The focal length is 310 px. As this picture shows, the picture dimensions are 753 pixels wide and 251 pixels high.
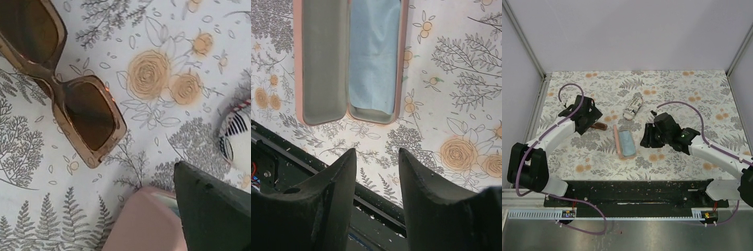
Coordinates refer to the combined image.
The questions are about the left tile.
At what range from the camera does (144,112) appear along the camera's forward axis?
264 millimetres

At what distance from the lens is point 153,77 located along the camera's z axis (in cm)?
25.8

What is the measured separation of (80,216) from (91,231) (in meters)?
0.021

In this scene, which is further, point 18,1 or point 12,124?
point 12,124

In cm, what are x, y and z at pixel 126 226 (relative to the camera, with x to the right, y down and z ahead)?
(0.0, 8.1, 25.2)

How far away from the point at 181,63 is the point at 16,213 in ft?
0.590

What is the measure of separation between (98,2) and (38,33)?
0.184 feet

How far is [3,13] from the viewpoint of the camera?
168 millimetres

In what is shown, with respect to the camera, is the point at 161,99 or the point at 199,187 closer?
the point at 199,187

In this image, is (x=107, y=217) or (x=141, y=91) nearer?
(x=141, y=91)

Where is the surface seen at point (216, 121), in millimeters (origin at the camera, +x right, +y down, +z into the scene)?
(83, -4, 306)

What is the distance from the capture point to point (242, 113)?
0.940 ft

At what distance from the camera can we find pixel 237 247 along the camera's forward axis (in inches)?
3.58

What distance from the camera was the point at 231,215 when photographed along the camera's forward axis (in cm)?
9.4

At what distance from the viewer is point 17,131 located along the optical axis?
0.216 metres

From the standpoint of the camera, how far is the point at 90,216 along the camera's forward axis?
270 mm
